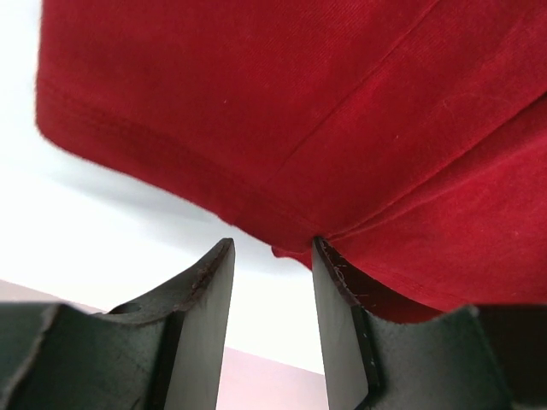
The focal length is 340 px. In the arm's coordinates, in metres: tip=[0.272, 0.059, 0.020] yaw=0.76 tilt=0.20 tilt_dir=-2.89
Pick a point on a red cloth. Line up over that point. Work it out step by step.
Red cloth: at (374, 125)
Where the gripper would land: (272, 244)
Offset right in the image ≈ 0.032 m
Offset up in the image ≈ 0.062 m
Image right, in the arm's axes = (cos(yaw), sin(yaw)) = (cos(0.76), sin(0.76)) = (0.725, 0.689)
Image up, in the arm's axes = (-sin(yaw), cos(yaw)) = (-0.689, 0.725)
Move = offset right × image right + offset up × image up = 0.032 × (0.725, 0.689) + 0.062 × (-0.689, 0.725) = (-0.020, 0.067) m
New position = tip + move = (0.272, 0.059) + (-0.020, 0.067) = (0.252, 0.126) m
Length of the move = √((-0.020)² + 0.067²) = 0.070 m
Already lined up (within 0.02 m)? 0.070 ≥ 0.02, so no
